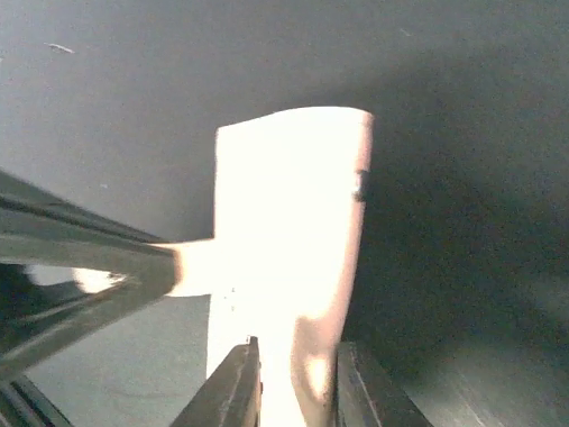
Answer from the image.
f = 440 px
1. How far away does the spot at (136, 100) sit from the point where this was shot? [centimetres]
The camera is 23.0 cm from the spot at (136, 100).
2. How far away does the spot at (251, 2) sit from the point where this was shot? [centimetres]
The camera is 18.0 cm from the spot at (251, 2).
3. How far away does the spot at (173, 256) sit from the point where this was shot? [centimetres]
The camera is 15.6 cm from the spot at (173, 256).
